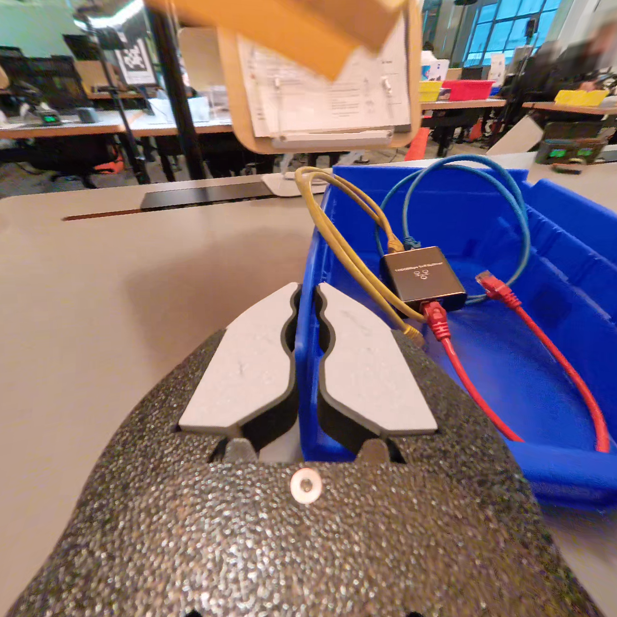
### Does the camera see point 427,89 from a shorter distance than the blue bin seen at 567,233? Write 1 for yes and 0 for no.
0

### closer one? the black switch seen at 422,277 / the grey table seen at 133,267
Use a full sentence.
Of the black switch seen at 422,277 and the grey table seen at 133,267, the shallower in depth is the black switch.

### Could you figure out which of point 540,381 and point 314,0 is farther away? Use a full sentence.
Seen from the camera, of point 540,381 and point 314,0 the further one is point 540,381.

### What's the z-distance of point 36,51 from the camera? Use millimeters. No need to be exact. Use a full sentence.
The camera sees point 36,51 at a depth of 3636mm.

